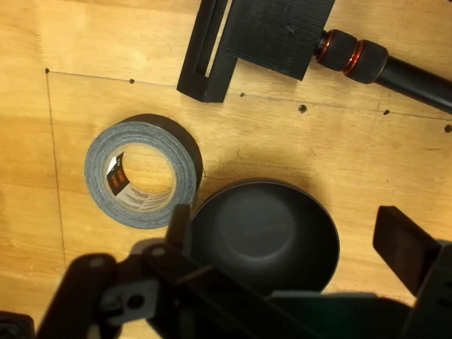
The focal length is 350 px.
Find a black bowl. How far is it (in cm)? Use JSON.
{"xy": [263, 233], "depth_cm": 43.5}
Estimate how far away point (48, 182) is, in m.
0.45
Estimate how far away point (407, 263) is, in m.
0.13
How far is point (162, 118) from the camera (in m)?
0.40
